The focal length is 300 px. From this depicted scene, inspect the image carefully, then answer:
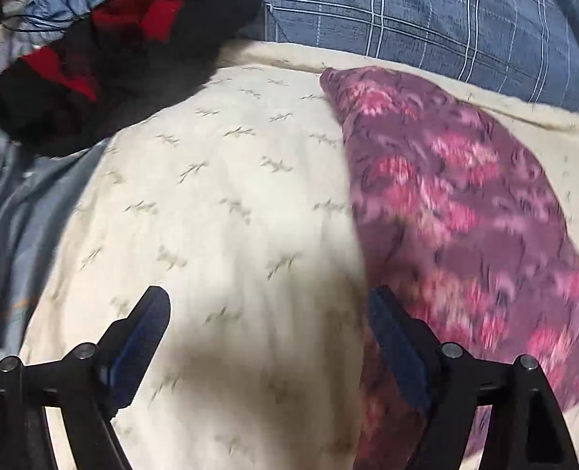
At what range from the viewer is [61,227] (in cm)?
20.3

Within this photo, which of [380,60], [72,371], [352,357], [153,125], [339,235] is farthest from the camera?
[380,60]

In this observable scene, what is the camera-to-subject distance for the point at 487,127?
0.222 m

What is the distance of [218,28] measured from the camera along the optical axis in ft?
0.924

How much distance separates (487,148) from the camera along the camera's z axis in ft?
0.693

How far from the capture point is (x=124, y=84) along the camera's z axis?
0.824ft

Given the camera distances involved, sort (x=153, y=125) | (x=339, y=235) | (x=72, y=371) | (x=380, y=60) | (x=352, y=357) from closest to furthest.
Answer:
1. (x=72, y=371)
2. (x=352, y=357)
3. (x=339, y=235)
4. (x=153, y=125)
5. (x=380, y=60)

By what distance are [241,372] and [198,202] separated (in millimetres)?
119

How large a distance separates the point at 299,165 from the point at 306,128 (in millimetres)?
49

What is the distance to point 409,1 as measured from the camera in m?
0.287

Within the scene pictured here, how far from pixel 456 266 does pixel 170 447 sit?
188 mm

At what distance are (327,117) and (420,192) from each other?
13.2cm

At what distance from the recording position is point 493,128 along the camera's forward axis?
0.221 metres

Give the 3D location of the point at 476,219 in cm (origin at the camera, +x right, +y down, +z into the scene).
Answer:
(12.4, -0.7, 17.0)

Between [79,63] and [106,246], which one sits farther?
[79,63]

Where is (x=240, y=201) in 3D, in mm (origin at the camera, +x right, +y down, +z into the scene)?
(-34, -23, 207)

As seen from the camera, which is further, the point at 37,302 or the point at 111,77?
the point at 111,77

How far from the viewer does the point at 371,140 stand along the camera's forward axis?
20.0 cm

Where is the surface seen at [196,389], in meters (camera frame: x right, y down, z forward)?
(-0.050, 0.088, 0.146)

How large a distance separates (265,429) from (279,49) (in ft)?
1.314

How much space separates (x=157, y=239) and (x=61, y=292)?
89 mm

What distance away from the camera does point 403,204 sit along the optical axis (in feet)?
0.553

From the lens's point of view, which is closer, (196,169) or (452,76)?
(196,169)
